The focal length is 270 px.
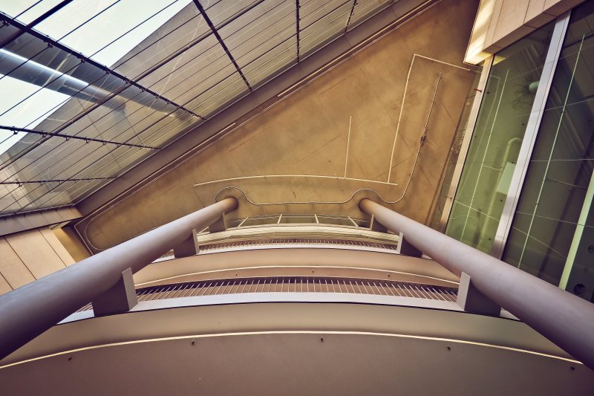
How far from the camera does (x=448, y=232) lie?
1272 cm

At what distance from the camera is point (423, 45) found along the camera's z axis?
44.1 feet

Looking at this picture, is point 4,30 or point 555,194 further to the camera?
point 555,194

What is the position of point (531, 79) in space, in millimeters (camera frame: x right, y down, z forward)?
(7439, -3772, 8594)

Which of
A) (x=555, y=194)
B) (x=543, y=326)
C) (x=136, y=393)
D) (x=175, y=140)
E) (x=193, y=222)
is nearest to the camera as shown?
(x=543, y=326)

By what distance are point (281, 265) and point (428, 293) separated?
4436mm

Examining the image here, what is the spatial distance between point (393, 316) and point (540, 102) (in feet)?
25.5

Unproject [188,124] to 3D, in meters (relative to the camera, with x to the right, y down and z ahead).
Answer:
(-5.30, -3.61, 13.27)

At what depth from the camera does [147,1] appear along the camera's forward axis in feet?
18.9

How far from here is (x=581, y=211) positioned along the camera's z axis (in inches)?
247

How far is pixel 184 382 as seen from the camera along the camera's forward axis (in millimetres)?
4426

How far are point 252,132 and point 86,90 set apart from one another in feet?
26.1

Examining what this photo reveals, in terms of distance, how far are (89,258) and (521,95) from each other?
1288 cm

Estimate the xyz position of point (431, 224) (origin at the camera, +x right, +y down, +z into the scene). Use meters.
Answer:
(7.41, 1.47, 14.88)

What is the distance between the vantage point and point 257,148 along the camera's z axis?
1478 centimetres

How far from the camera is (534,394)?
4.56 metres

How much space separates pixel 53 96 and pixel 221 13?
191 inches

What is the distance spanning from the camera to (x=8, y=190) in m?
8.95

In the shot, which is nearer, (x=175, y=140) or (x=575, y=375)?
(x=575, y=375)

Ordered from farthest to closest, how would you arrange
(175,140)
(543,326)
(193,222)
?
(175,140) > (193,222) > (543,326)

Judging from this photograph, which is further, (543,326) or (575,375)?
(575,375)

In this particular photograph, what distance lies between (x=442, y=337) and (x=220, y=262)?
21.6 feet

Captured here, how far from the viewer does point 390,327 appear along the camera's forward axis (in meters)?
5.17
